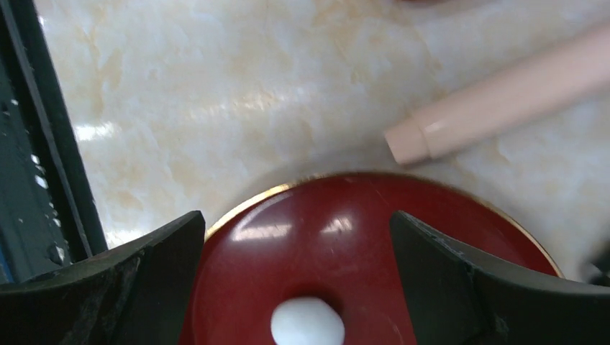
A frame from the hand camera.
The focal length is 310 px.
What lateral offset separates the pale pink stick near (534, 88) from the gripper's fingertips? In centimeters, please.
Probably 13.1 cm to the right.
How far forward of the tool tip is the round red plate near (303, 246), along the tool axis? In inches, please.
Something like 1.2 in.
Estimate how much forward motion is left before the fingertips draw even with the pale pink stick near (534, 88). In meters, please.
0.065 m or so.
